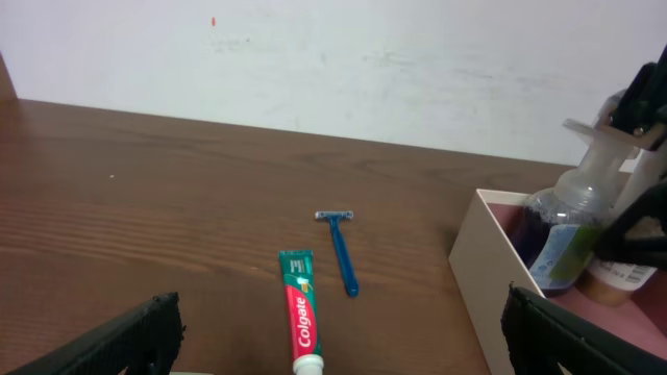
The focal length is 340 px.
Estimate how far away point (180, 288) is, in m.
0.297
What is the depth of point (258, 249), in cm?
35.0
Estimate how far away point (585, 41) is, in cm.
52.5
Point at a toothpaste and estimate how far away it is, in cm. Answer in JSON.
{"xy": [295, 259], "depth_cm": 32.5}
